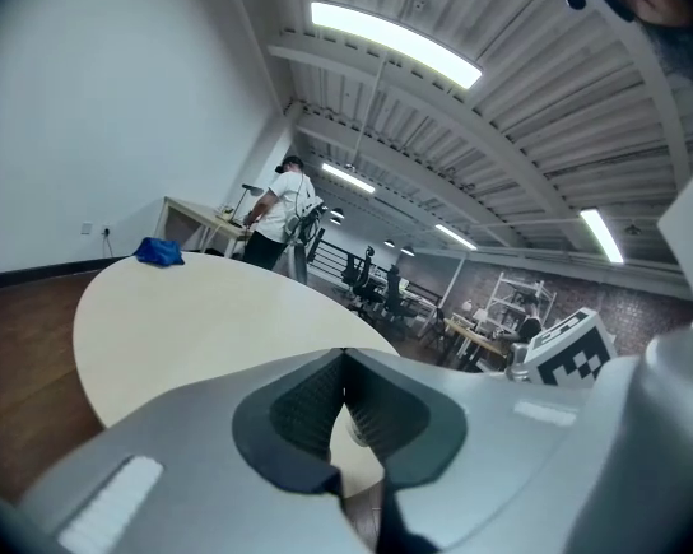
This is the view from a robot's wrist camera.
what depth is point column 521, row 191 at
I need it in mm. Maybe 2018 mm.
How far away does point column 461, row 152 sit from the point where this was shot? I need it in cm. It's roughly 200 cm from the lens.
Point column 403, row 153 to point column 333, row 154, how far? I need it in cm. About 189 cm.
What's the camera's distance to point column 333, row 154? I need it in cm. Maybe 389 cm.
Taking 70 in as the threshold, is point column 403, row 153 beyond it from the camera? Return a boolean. True
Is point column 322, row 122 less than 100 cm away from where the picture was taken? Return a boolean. False
